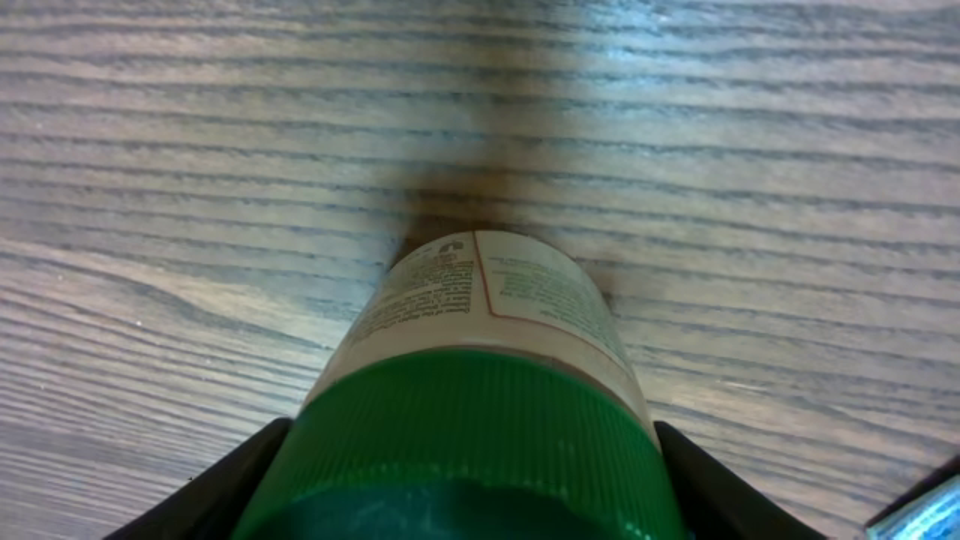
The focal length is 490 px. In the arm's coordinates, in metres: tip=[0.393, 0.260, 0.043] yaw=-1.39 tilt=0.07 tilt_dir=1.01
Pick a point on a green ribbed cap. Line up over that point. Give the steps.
Green ribbed cap: pixel (467, 435)
Where the gripper would land: (485, 328)
Gap right in the picture ≈ 0.001 m
Gap up in the picture ≈ 0.025 m (measured parallel to the ground, though from here the point appears below the landing spot)
Picture right, in the arm's axes = (cos(yaw), sin(yaw)) = (cos(-1.39), sin(-1.39)) = (0.180, -0.984)
Picture up, in the arm's axes = (-sin(yaw), cos(yaw)) = (0.984, 0.180)
Move = gap right * picture right + gap up * picture up = 0.001 * (0.180, -0.984) + 0.025 * (0.984, 0.180) = (0.025, 0.004) m
Goal = tip + move = (0.393, 0.260) + (0.025, 0.004) = (0.418, 0.264) m
Length of the move = sqrt(0.025^2 + 0.004^2) = 0.025 m
Lined up before moving (within 0.02 m)? 0.025 >= 0.02, so no
